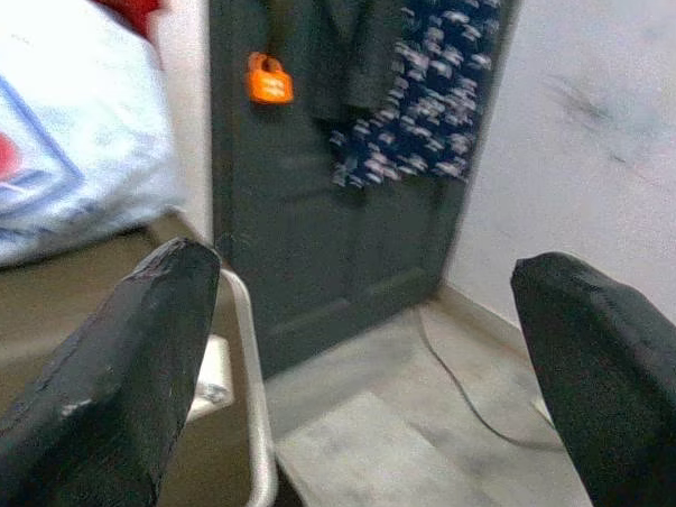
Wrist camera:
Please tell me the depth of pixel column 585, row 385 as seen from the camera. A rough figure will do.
8 centimetres
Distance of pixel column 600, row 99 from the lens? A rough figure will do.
101 centimetres
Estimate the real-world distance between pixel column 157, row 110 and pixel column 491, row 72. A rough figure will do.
102 centimetres
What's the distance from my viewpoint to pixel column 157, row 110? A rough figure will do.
38 centimetres
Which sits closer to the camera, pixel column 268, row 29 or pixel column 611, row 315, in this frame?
pixel column 611, row 315
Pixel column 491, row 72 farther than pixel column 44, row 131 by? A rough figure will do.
86 centimetres
